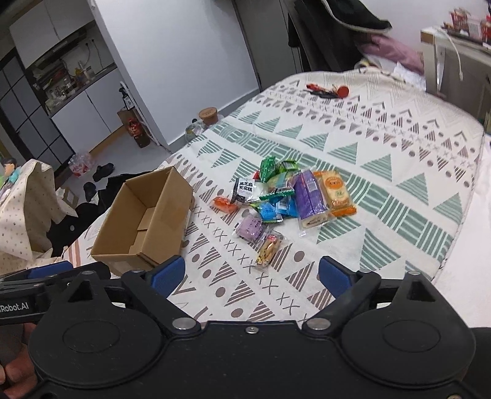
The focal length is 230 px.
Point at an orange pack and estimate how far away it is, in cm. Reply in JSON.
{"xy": [336, 191], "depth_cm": 35.4}
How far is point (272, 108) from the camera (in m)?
0.65
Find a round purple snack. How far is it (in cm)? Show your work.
Position in the image: (251, 228)
Endpoints: (243, 238), (260, 216)
Apparent size = sqrt((260 - 243)^2 + (238 - 216)^2) = 28 px
Actual size ≈ 4.5 cm
Distance from the camera = focal length * actual size / apparent size = 230 * 4.5 / 28 = 37.0 cm
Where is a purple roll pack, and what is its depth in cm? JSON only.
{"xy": [308, 196], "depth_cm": 36.5}
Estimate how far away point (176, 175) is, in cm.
42.8
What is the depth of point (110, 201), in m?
1.07
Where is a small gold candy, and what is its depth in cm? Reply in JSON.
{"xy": [268, 250], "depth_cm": 33.0}
